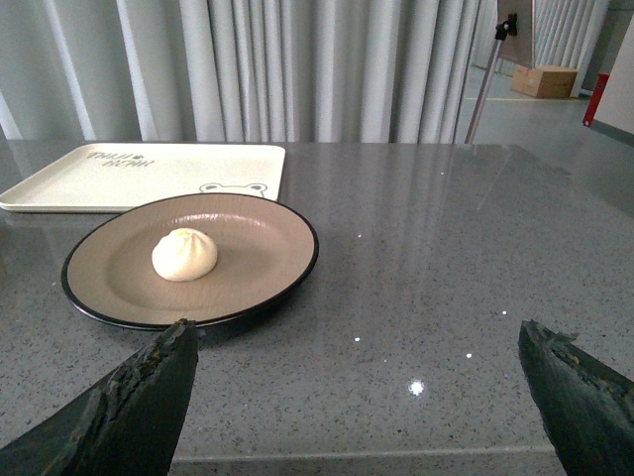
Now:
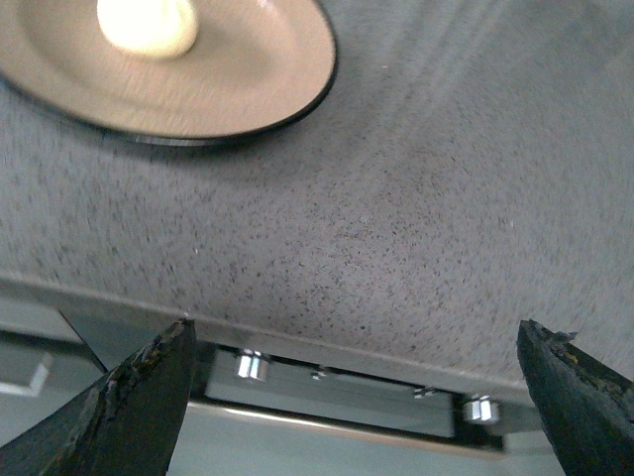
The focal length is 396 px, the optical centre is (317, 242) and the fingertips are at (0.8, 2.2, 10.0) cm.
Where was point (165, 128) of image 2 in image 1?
[206, 317]
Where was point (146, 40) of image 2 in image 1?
[184, 269]
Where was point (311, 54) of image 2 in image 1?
[298, 241]
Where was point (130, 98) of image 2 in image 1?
[180, 307]
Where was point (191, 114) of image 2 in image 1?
[223, 304]
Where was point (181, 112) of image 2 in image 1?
[216, 305]
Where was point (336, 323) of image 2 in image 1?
[375, 433]
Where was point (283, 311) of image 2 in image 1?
[327, 434]
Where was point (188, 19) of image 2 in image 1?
[210, 249]
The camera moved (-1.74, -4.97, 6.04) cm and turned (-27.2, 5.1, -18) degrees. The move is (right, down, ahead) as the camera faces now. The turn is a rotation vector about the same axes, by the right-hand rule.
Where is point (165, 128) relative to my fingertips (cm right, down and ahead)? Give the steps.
Match in image 1: (206, 317)
Lens distortion: small
Without the rotation = (206, 317) rotated by (27.2, -5.1, 18) degrees = (172, 79)
Disparity in y = 79 - 128 = -49 px
Pixels from centre = 79 - 242 = -163 px
Depth = (focal length * move down - pixels from centre * move ahead) / disparity = (396 * (-4.97) - (-163) * 6.04) / (-49) = (-1968.12 - (-984.52)) / (-49) = -983.6 / (-49) = 20.1 cm
Right of the camera = (x - centre x) * depth / focal length = (165 - 317) * 20.1 / 396 = -7.7 cm
Down from the camera = (y - centre y) * depth / focal length = (128 - 242) * 20.1 / 396 = -5.8 cm
From the fingertips = (right, down, depth) - fingertips = (-7.7, -5.8, 20.1) - (0.8, 2.2, 10.0) = (-8.5, -8.0, 10.1) cm
Between the fingers? no
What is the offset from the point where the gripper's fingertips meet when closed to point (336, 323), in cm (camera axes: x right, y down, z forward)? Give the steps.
Match in image 1: (375, 433)
Lens distortion: small
Without the rotation = (375, 433) rotated by (27.2, -5.1, 18) degrees = (308, 236)
Disparity in y = 236 - 323 = -87 px
Pixels from centre = 236 - 242 = -6 px
Depth = (focal length * move down - pixels from centre * move ahead) / disparity = (396 * (-4.97) - (-6) * 6.04) / (-87) = (-1968.12 - (-36.24)) / (-87) = -1931.88 / (-87) = 22.2 cm
Right of the camera = (x - centre x) * depth / focal length = (336 - 317) * 22.2 / 396 = 1.1 cm
Down from the camera = (y - centre y) * depth / focal length = (323 - 242) * 22.2 / 396 = 4.5 cm
From the fingertips = (right, down, depth) - fingertips = (1.1, 4.5, 22.2) - (0.8, 2.2, 10.0) = (0.3, 2.3, 12.2) cm
Between the fingers? no
